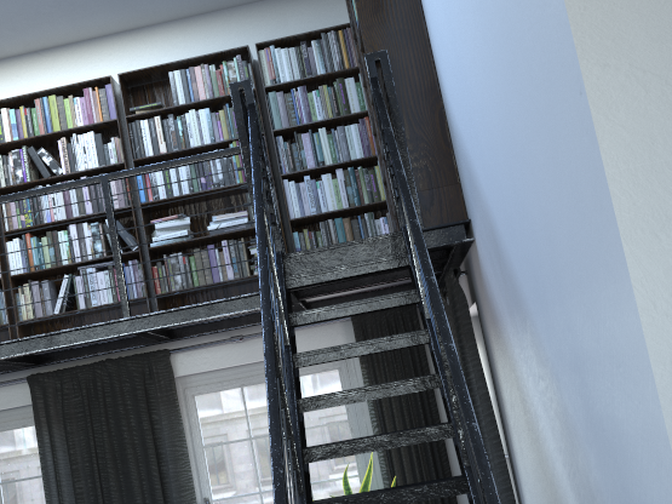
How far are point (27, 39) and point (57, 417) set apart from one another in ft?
8.06

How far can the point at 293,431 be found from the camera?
148 inches

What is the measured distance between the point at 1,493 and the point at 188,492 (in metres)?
1.30

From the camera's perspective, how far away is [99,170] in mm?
6721

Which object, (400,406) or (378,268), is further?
(400,406)

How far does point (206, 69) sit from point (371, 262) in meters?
2.67

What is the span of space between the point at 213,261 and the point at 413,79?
219 cm

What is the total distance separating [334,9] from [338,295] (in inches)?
74.5

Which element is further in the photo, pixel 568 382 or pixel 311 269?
pixel 311 269

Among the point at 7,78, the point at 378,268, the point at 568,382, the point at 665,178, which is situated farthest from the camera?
the point at 7,78

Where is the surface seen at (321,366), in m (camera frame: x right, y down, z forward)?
(-0.10, 0.73, 6.84)

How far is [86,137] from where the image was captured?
6730mm

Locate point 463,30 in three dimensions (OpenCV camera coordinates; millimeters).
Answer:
(435, -763, 3762)

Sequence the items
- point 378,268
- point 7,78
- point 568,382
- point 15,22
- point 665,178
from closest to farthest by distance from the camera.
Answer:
1. point 665,178
2. point 568,382
3. point 378,268
4. point 15,22
5. point 7,78

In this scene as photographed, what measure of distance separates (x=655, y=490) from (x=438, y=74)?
9.38 feet

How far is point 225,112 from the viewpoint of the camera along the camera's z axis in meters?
6.70

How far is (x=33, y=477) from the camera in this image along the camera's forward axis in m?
6.84

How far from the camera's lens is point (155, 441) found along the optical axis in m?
6.64

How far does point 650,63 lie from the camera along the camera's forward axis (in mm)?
2179

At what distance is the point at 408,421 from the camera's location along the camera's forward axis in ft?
21.6

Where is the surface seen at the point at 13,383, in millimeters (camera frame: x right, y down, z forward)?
(-2063, 843, 6730)

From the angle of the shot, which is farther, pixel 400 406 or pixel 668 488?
pixel 400 406

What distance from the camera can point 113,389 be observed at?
21.9 ft
